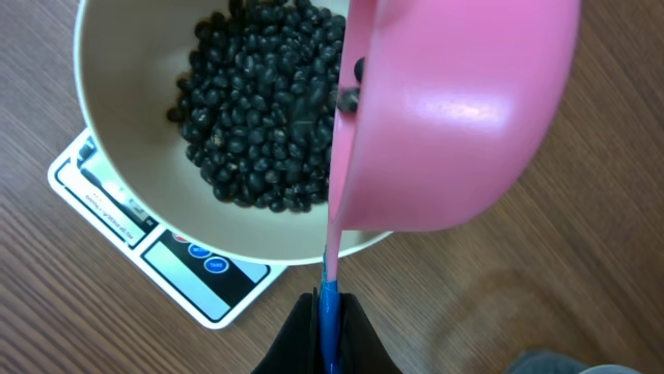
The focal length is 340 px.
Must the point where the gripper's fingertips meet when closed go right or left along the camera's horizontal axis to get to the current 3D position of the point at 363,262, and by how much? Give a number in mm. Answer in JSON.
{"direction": "right", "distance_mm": 27}

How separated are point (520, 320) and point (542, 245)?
0.06m

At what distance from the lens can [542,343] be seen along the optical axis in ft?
0.90

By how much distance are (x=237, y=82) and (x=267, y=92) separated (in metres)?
0.02

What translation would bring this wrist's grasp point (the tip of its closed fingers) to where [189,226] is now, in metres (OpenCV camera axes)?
(-0.060, -0.017, 0.051)

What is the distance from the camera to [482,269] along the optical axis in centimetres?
26.7

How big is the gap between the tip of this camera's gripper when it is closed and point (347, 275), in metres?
0.16

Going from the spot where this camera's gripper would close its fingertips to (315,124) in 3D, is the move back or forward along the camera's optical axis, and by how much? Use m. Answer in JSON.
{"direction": "forward", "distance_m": 0.089}

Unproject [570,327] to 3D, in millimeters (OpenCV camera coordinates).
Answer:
(202, 118, 278)

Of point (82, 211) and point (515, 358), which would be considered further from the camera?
point (515, 358)

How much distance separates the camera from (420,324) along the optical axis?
26.1cm

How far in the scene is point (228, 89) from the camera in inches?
7.37

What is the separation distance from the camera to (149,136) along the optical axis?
0.547 feet

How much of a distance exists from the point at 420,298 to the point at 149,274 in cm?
19.5

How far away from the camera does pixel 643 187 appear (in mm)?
284

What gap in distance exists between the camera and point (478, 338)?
0.27m

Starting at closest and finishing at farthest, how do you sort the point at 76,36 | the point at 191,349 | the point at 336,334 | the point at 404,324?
the point at 336,334, the point at 76,36, the point at 191,349, the point at 404,324

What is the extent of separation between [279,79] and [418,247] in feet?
0.53

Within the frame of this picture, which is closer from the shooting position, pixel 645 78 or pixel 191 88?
pixel 191 88

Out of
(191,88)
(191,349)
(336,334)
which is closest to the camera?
(336,334)

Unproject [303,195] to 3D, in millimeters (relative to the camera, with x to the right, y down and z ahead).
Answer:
(-14, 5, 195)

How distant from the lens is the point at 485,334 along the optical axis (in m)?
0.27

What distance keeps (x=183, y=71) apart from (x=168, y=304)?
0.523 feet

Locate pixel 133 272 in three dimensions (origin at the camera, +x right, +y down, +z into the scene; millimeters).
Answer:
(-136, 60, 233)

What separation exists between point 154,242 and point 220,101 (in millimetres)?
104

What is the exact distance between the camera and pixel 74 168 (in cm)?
21.0

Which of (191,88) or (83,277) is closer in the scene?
(191,88)
